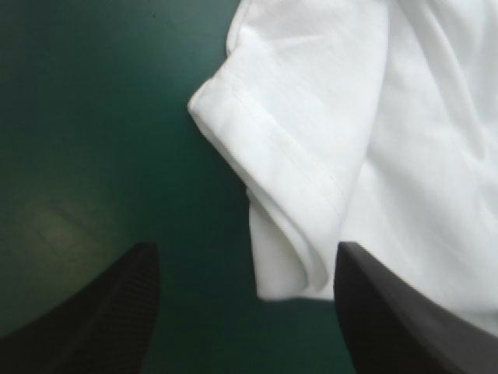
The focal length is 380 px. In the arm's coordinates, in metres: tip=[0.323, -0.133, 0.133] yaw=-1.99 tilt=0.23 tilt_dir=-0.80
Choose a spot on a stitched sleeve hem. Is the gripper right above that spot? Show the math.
Stitched sleeve hem: pixel (272, 167)
Spot straight below the gripper: (239, 223)
Offset right in the picture ≈ 0.013 m
Offset up in the picture ≈ 0.027 m
Picture right, in the arm's axes = (cos(yaw), sin(yaw)) = (cos(-1.99), sin(-1.99)) = (-0.407, -0.913)
Picture up, in the arm's axes = (-sin(yaw), cos(yaw)) = (0.913, -0.407)
Move = offset right × picture right + offset up × picture up = 0.013 × (-0.407, -0.913) + 0.027 × (0.913, -0.407) = (0.019, -0.023) m
Target = tip + move = (0.323, -0.133) + (0.019, -0.023) = (0.342, -0.156) m
Length of the move = √(0.019² + (-0.023)²) = 0.030 m
Lined up (within 0.02 m)? 0.030 ≥ 0.02, so no
